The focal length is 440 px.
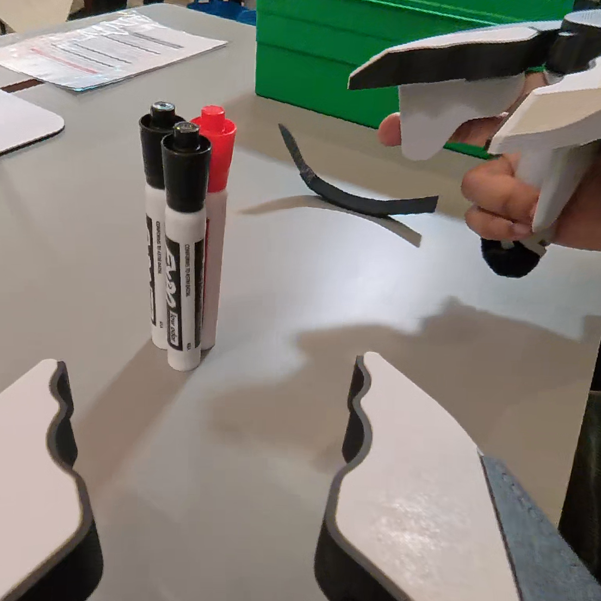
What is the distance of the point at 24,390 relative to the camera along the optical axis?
93 mm

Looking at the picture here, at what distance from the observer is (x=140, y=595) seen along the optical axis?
0.140 m

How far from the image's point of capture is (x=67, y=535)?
0.059 metres

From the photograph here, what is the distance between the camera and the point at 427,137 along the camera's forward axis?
29.4cm

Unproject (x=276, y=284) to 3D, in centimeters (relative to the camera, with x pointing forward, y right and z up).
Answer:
(30.4, -2.0, 0.8)

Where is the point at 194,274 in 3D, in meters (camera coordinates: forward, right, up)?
(0.193, -0.048, 0.010)

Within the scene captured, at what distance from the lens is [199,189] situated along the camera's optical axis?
170mm

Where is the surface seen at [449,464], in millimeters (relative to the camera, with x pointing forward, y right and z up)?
(88, 28, -33)

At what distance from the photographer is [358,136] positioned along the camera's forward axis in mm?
520

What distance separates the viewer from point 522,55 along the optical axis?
265mm

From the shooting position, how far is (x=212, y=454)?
0.639ft

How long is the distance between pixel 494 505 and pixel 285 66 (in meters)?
0.538

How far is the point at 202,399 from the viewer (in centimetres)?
21.8
